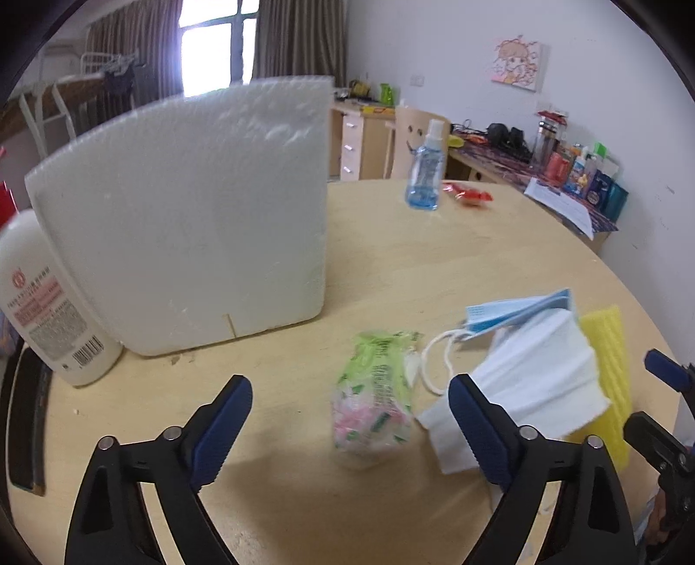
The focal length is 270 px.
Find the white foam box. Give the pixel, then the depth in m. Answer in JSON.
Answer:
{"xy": [187, 217], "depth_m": 0.110}

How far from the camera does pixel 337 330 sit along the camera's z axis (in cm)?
20.0

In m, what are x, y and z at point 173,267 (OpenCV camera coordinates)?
(-0.098, -0.020, 0.125)

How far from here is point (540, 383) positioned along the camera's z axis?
0.393 feet

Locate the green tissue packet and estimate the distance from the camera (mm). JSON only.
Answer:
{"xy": [376, 391], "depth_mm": 128}

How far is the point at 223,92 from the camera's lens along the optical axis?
7.6 centimetres

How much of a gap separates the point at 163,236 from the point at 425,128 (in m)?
0.933

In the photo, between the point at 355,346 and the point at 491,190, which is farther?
the point at 491,190

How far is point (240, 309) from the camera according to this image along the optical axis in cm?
16.7

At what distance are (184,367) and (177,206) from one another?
0.389 ft

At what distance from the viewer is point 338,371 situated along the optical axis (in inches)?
6.96

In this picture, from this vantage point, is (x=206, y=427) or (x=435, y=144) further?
(x=435, y=144)

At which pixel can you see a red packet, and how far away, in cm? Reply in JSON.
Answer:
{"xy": [471, 196], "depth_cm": 36.5}

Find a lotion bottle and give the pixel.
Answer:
[44,300]

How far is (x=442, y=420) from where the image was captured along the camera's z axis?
0.133m

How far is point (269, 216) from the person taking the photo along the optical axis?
0.129 meters

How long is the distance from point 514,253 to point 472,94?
143.9 cm

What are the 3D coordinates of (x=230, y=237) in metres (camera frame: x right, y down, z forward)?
(-0.063, -0.034, 0.128)

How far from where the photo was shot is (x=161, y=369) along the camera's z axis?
16.1 cm

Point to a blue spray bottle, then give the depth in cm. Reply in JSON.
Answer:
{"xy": [424, 174], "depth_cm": 31.8}

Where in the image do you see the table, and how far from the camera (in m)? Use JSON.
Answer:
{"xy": [478, 261], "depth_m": 0.279}

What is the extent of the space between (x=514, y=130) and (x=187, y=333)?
131.5cm
